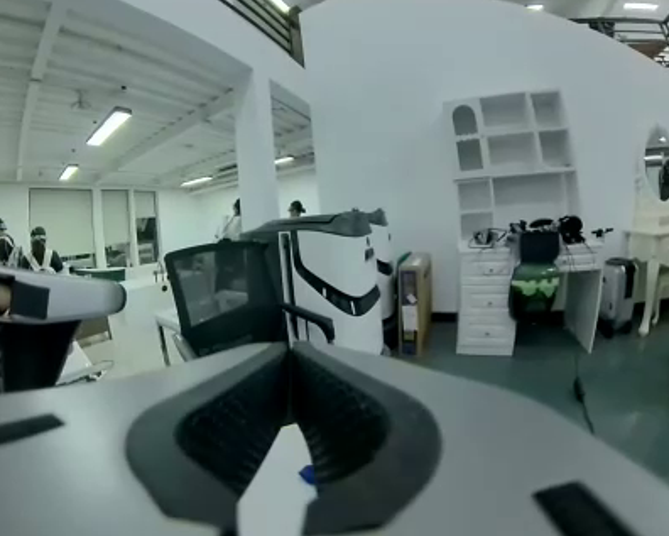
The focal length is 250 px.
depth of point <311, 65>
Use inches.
about 87.9 inches
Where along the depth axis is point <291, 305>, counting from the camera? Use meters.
about 1.208 meters
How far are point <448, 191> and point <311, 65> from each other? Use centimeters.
about 197.4 centimeters
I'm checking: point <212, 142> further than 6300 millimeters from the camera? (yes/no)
no
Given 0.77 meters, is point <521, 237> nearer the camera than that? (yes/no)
no
